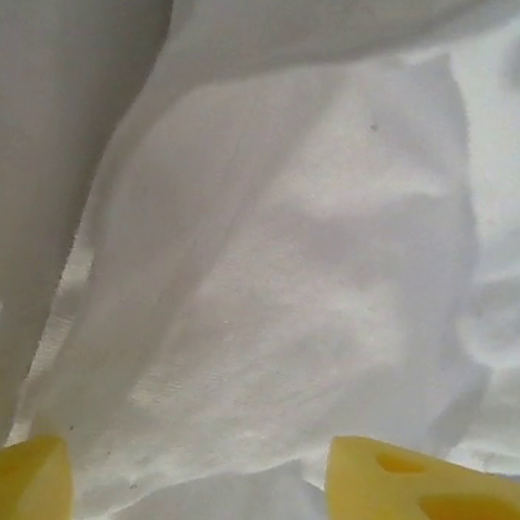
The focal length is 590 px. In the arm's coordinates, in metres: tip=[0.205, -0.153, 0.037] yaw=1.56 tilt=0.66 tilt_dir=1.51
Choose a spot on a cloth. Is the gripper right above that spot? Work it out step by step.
Cloth: at (372, 219)
Going straight down, the gripper lands at: (151, 418)
Offset right in the image: about 0.052 m
Offset up in the image: about 0.025 m
Image right, in the arm's axes = (cos(yaw), sin(yaw)) = (cos(1.56), sin(1.56)) = (0.011, 1.000)
Image up, in the arm's axes = (-sin(yaw), cos(yaw)) = (-1.000, 0.011)
Move = offset right * image right + offset up * image up = 0.052 * (0.011, 1.000) + 0.025 * (-1.000, 0.011) = (-0.024, 0.052) m
Goal = tip + move = (0.205, -0.153) + (-0.024, 0.052) = (0.181, -0.101) m
Length of the move = sqrt((-0.024)^2 + 0.052^2) = 0.057 m
Lined up (within 0.02 m)? 0.057 >= 0.02, so no
